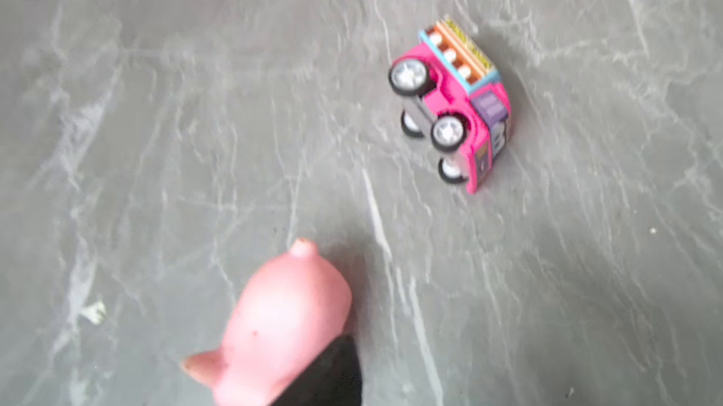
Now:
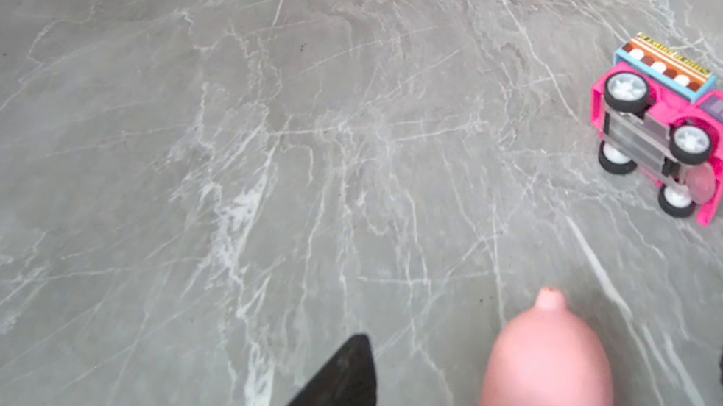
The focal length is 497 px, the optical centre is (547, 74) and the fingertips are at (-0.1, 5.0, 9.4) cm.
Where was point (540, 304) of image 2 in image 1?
[292, 251]
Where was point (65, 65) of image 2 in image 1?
out of view
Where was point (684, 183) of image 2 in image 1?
[455, 159]
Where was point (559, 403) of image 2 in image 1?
[282, 329]
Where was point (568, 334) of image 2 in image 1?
[308, 277]
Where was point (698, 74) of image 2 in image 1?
[480, 67]
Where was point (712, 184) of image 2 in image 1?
[468, 167]
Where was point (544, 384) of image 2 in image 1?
[274, 313]
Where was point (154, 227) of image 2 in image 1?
[5, 126]
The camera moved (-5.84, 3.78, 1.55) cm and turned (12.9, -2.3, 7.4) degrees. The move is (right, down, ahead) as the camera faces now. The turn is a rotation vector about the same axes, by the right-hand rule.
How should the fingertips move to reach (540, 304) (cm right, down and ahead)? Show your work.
Same point in image 1: (292, 251)
Lens distortion: small
Without the rotation = (292, 251) rotated by (-12.9, 2.3, -7.4) degrees = (322, 420)
Shift in x = 322 - 540 = -218 px
Pixels from centre = 322 - 547 = -225 px
Depth = (focal length * move right - pixels from centre * move ahead) / shift = (497 * (-5.84) - (-225) * 1.55) / (-218) = (-2902.48 - (-348.75)) / (-218) = -2553.73 / (-218) = 11.7 cm
Right of the camera ~ -0.2 cm
Down from the camera ~ 5.1 cm
From the fingertips = (right, down, depth) - fingertips = (-0.2, 5.1, 11.7) - (-0.1, 5.0, 9.4) = (-0.1, 0.1, 2.3) cm
Between the fingers? no
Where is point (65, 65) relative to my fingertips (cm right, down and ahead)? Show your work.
Same point in image 1: out of view, so can't triangulate
Depth ~ 22.9 cm
Right of the camera = (x - centre x) * depth / focal length = (65 - 547) * 22.9 / 497 = -22.2 cm
Down from the camera = (y - centre y) * depth / focal length = (65 - 74) * 22.9 / 497 = -0.4 cm
From the fingertips = (right, down, depth) - fingertips = (-22.2, -0.4, 22.9) - (-0.1, 5.0, 9.4) = (-22.1, -5.4, 13.5) cm
Between the fingers? no
